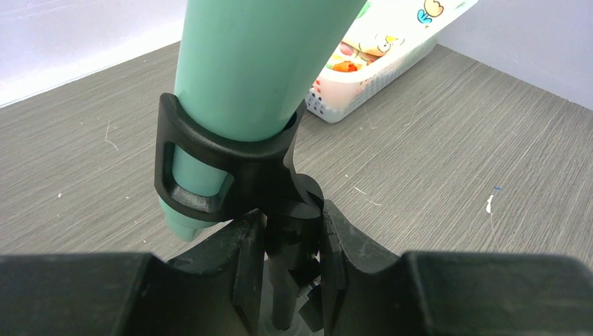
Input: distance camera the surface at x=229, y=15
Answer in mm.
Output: around 66mm
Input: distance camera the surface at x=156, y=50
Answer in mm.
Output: around 522mm
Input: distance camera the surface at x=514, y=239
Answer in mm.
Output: around 313mm
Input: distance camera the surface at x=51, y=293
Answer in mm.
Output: around 31mm
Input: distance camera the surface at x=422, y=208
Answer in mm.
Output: around 334mm
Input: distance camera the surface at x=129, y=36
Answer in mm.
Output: around 513mm
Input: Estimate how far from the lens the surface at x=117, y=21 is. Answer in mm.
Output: around 488mm
